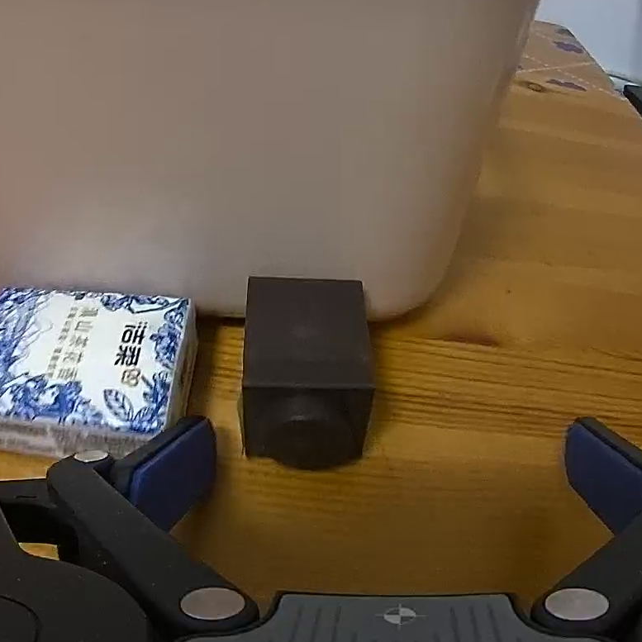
The real-world length of the dark cube comes to approximately 2.0 in.
A gripper closing on the dark cube needs an opening of about 1.3 in.
In the real scene, the bin @ (137, 98) and the dark cube @ (307, 370) are separated by 3.0 in, point to point.
